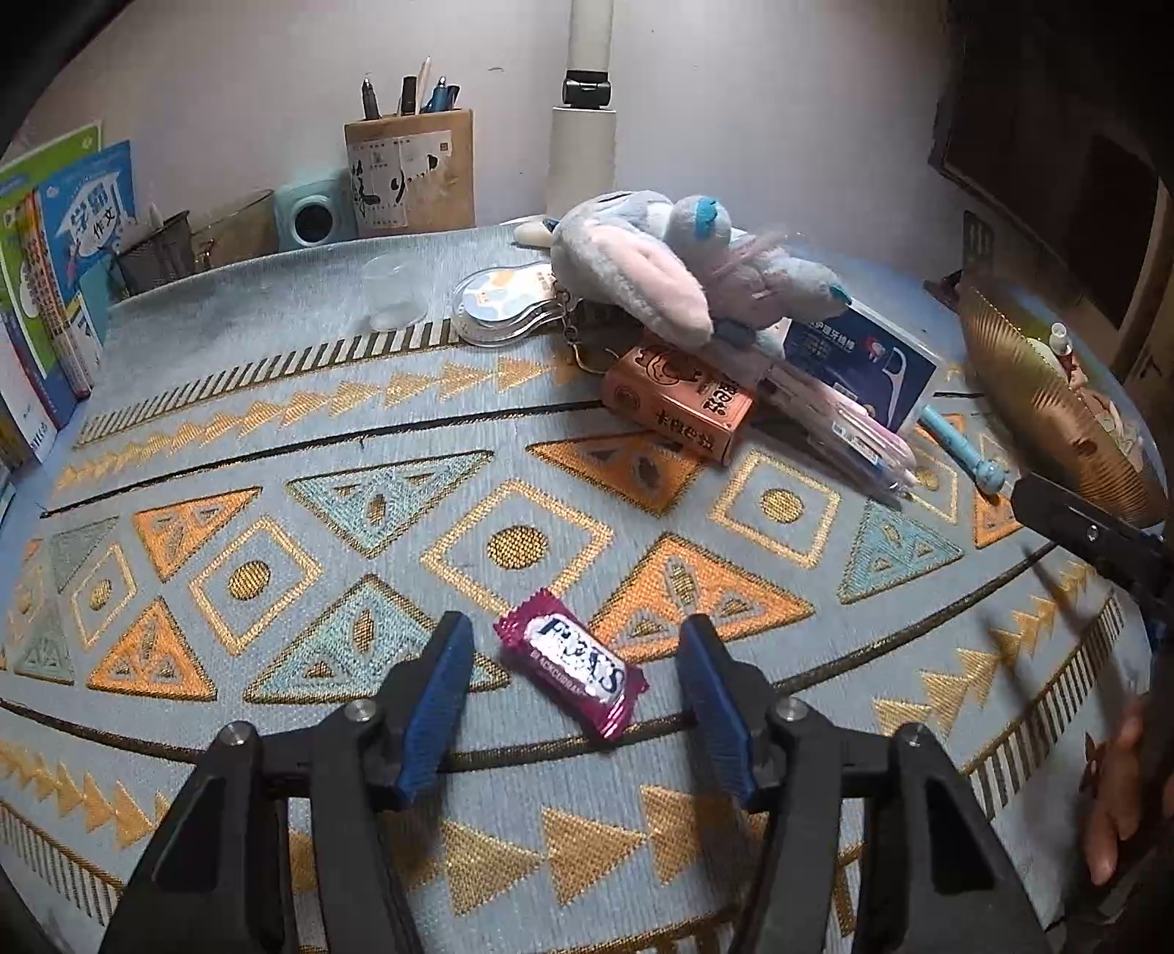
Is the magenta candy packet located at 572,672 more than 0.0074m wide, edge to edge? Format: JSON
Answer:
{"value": true}
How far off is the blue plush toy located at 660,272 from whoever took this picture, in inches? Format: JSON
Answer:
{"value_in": 4.9}
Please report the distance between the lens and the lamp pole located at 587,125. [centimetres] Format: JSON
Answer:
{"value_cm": 22.1}
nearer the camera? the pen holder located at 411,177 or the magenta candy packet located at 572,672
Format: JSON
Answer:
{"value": "magenta candy packet"}
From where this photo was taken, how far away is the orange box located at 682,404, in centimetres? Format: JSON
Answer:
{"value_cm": 15.8}
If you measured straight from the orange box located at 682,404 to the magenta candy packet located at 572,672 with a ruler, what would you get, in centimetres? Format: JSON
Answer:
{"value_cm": 10.2}
